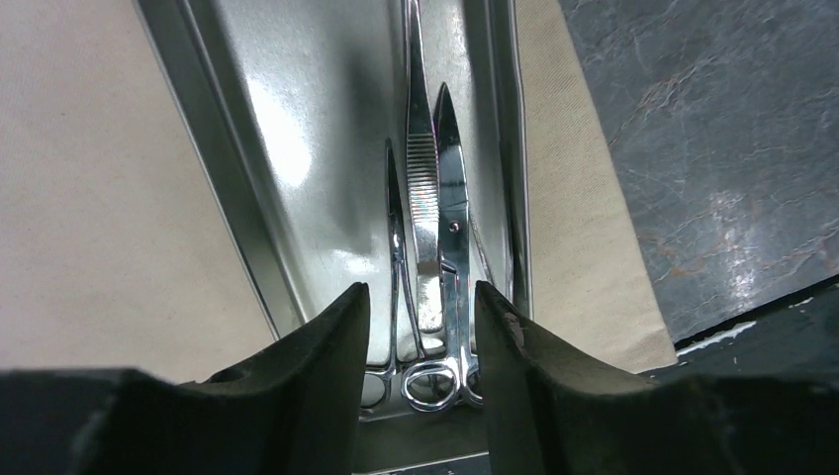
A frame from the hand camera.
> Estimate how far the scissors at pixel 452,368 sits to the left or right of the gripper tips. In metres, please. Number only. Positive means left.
-0.014
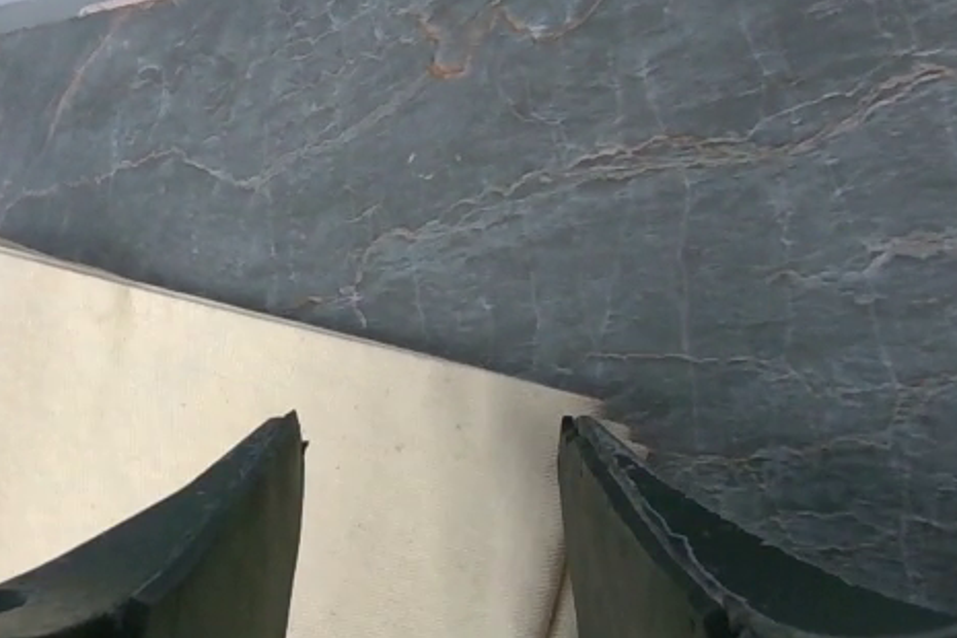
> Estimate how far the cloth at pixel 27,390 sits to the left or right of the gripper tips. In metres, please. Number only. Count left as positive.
0.137
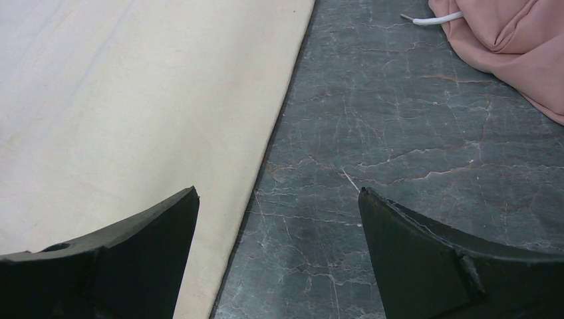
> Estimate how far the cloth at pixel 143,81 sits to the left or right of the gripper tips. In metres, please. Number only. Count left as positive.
0.151
